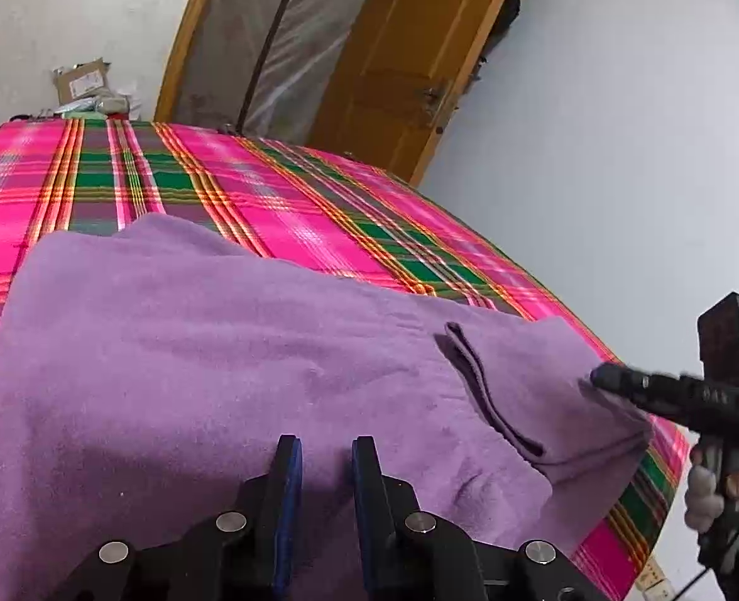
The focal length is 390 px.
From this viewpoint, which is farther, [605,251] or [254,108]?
[254,108]

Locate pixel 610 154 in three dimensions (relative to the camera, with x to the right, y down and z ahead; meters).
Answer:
(0.690, -0.432, 0.902)

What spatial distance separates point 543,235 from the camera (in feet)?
3.594

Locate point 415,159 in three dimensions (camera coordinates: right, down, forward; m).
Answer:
(0.153, -0.453, 1.188)

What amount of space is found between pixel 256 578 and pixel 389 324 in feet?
0.500

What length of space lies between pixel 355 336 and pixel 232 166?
33.3 cm

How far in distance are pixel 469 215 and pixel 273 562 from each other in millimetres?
1376

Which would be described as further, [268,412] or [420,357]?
[420,357]

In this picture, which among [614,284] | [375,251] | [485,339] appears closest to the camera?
[485,339]

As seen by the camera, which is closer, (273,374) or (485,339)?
(273,374)

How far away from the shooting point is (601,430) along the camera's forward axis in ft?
0.708

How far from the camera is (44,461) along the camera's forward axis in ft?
0.239

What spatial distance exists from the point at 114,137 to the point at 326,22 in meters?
1.759

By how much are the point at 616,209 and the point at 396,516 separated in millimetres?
1107

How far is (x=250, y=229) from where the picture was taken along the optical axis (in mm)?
290

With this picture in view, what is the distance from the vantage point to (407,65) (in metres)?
1.260

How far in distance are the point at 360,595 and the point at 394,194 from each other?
590 mm

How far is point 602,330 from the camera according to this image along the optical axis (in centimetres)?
92.5

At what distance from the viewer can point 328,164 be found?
62.5cm

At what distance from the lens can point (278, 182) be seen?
1.390 ft

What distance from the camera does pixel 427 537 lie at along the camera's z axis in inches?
2.69

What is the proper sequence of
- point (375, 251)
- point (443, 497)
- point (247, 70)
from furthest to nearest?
1. point (247, 70)
2. point (375, 251)
3. point (443, 497)

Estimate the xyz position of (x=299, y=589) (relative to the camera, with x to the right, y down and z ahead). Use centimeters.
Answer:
(-1.7, 7.7, 8.2)
